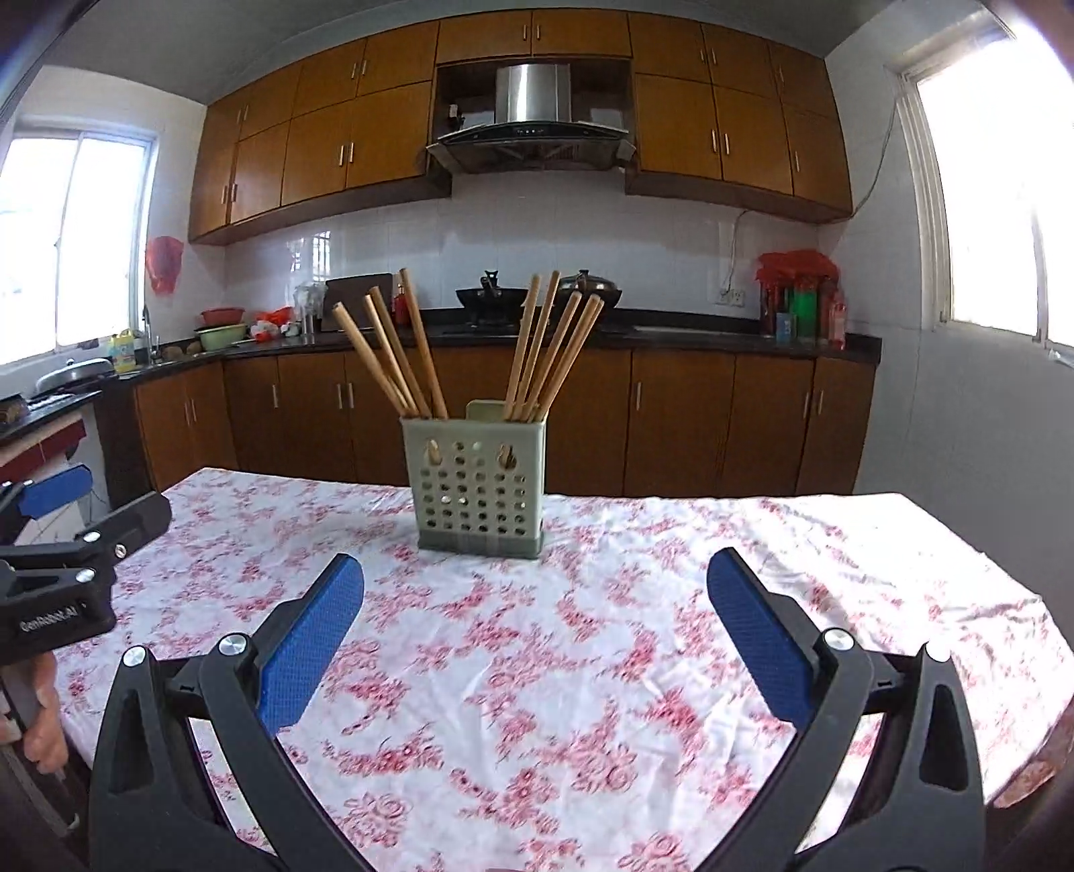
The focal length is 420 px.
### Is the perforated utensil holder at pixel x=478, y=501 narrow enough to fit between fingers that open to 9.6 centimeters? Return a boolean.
False

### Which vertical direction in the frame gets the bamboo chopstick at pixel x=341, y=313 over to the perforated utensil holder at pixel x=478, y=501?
Down

